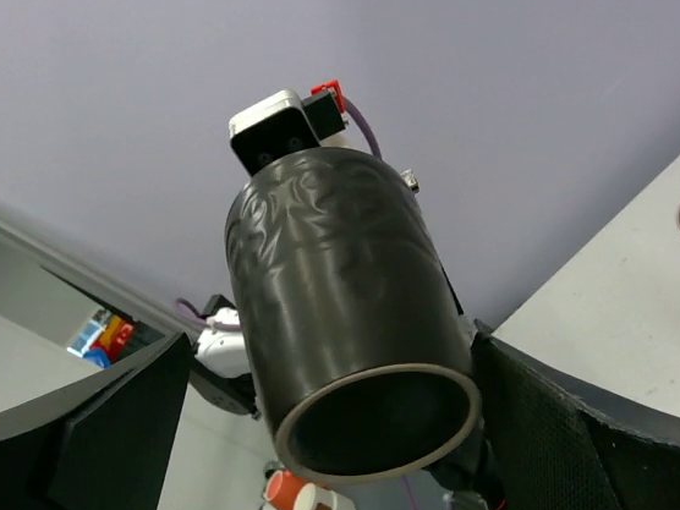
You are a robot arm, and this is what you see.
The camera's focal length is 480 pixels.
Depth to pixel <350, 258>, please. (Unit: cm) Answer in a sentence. In camera coordinates, pixel <350, 258> has a depth of 12.2 cm.
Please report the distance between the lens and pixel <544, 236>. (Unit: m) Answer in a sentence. The camera is separated from pixel <544, 236> by 0.769 m.
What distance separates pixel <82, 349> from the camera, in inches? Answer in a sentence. Measured from the camera, pixel <82, 349> is 115.6 in away.
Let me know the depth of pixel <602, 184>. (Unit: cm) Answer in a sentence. The depth of pixel <602, 184> is 72.8 cm.
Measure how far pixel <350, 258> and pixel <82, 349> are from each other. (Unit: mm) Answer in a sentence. The distance from pixel <350, 258> to pixel <82, 349> is 3295 mm.
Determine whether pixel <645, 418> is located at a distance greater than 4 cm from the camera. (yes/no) Yes
